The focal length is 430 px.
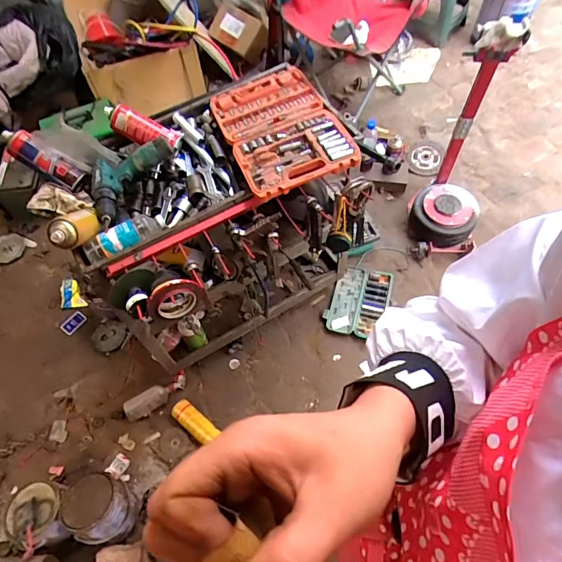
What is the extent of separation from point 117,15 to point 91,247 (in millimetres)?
1596

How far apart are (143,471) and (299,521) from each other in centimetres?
135.6

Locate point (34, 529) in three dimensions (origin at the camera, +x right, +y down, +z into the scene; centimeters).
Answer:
(-65.6, 66.0, 114.3)

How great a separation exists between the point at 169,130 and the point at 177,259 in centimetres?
33.2

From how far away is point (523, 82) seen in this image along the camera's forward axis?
6.762 feet

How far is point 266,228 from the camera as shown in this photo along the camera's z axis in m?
0.895

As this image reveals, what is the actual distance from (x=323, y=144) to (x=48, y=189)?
59.3cm

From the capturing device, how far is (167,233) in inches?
35.19

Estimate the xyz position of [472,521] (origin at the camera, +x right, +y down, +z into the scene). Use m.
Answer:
(0.111, 0.139, 0.249)

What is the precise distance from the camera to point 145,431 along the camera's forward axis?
140.3 centimetres

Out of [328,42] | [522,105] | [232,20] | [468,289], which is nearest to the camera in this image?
[468,289]

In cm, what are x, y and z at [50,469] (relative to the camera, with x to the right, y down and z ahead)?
(-72.3, 59.0, 134.7)

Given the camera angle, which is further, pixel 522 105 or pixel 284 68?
pixel 522 105

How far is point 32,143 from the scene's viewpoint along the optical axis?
914 millimetres

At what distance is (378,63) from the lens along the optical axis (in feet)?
5.775

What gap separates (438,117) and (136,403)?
1782mm

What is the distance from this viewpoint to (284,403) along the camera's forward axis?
57.15 inches

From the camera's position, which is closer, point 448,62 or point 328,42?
point 328,42

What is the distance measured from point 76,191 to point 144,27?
939mm

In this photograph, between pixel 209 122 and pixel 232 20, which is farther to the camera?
pixel 232 20

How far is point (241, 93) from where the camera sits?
3.475 feet

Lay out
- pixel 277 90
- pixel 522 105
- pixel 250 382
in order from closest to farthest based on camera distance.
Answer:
1. pixel 277 90
2. pixel 250 382
3. pixel 522 105

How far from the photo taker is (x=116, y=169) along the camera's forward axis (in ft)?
3.051
